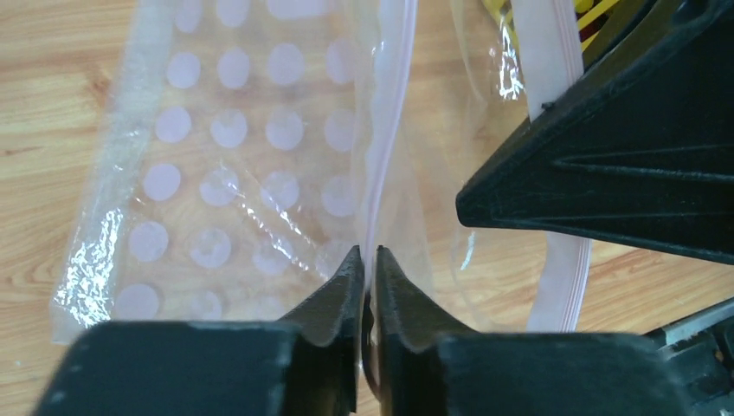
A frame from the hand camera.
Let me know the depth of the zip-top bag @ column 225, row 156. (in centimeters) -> 26.7 cm
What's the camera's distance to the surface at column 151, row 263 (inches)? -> 9.6 in
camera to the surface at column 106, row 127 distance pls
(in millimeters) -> 253 mm
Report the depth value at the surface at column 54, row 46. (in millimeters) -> 254 mm
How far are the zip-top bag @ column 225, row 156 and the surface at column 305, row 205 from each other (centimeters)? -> 6.7 cm
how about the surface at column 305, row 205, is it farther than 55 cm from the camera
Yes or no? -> no
